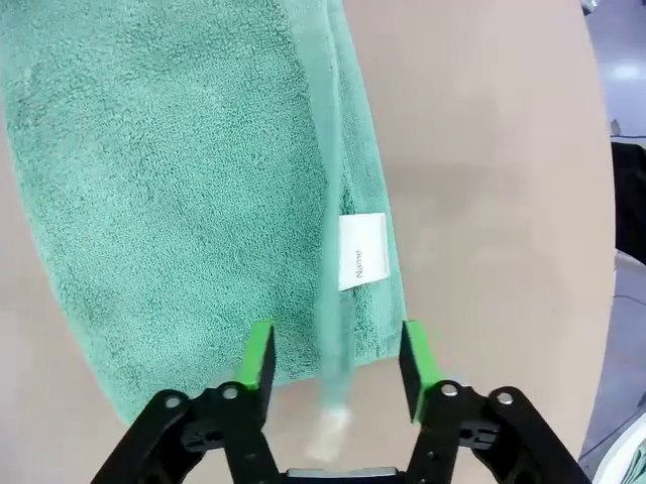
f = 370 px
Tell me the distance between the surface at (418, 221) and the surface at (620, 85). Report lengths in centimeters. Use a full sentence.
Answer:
The vector from the surface at (418, 221) to the surface at (620, 85) has a length of 182.8 cm.
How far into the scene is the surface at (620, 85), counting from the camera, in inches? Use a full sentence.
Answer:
The z-distance from the camera to the surface at (620, 85) is 46.4 in.
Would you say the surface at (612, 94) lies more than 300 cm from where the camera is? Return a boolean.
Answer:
False
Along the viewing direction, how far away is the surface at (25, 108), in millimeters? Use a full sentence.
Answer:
Measured from the camera, the surface at (25, 108) is 129 mm away.
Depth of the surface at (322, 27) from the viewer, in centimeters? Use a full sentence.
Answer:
Along the camera's viewing axis, the surface at (322, 27) is 14.9 cm out.
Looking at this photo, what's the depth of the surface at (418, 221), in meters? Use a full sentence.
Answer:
Looking through the camera, the surface at (418, 221) is about 0.179 m away.
